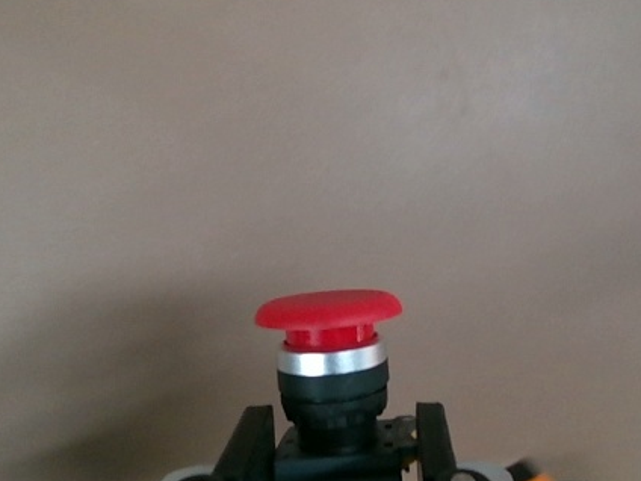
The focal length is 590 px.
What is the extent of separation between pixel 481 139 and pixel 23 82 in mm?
341

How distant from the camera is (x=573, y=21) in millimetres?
443

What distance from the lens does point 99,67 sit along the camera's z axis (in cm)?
43.9

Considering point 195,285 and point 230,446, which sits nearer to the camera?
point 230,446

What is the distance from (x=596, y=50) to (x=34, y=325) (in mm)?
480

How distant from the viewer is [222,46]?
439 millimetres

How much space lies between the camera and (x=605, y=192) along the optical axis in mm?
452

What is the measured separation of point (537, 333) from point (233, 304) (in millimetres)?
241

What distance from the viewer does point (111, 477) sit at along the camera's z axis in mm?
460

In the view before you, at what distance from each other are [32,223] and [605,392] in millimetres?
464

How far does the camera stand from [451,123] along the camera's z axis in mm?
446

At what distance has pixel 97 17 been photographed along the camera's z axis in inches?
17.19

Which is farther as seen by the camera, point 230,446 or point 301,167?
point 301,167

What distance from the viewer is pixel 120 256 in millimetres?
449

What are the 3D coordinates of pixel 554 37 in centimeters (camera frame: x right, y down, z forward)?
(18.6, -16.2, 44.3)

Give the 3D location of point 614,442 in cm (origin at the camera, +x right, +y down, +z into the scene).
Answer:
(24.4, 16.8, 46.7)

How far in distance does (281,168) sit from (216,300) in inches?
4.35

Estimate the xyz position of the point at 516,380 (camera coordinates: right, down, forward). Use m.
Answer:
(0.158, 0.113, 0.461)

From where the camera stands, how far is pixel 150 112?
1.449 ft

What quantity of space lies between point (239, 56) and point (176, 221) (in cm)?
13.2
